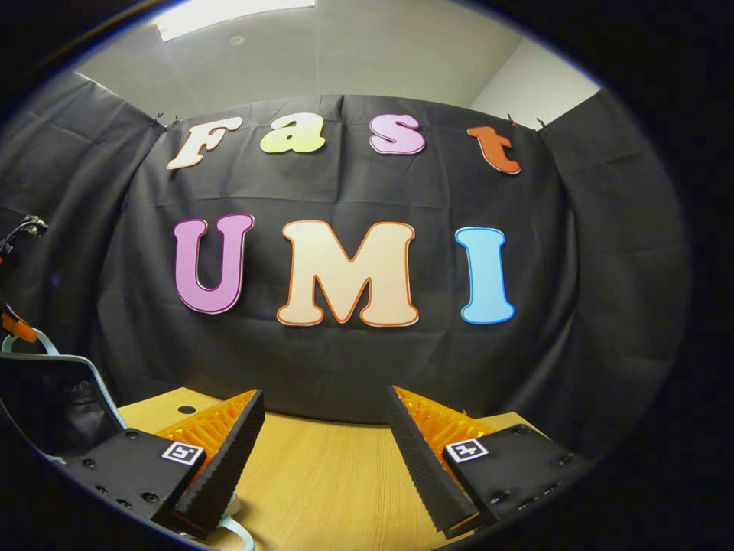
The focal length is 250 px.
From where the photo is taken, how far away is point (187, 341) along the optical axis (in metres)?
0.554

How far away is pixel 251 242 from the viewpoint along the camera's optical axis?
0.609 m

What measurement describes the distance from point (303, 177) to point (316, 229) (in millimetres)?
212

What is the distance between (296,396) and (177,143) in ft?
4.066

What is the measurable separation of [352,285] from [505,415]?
71.2 centimetres

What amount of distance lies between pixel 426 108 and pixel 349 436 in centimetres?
132.4

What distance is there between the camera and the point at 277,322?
0.581 metres

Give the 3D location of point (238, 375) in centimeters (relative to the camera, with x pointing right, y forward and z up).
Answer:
(-34.9, 55.9, -31.9)

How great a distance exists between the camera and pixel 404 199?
26.65 inches

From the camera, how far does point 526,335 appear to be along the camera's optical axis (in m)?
0.610

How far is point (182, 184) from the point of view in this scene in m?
0.634

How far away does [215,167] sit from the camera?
2.176ft

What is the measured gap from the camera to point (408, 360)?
58.8 centimetres

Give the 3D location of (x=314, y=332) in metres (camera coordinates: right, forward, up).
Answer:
(-0.128, 0.585, -0.162)

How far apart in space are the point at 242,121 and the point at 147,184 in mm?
498

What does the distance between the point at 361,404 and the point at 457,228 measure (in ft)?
2.004

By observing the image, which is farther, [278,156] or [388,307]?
[278,156]

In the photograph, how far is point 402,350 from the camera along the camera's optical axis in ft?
1.943

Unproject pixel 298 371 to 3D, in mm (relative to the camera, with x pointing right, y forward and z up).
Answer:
(-169, 569, -282)

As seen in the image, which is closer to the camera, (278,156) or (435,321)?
(435,321)
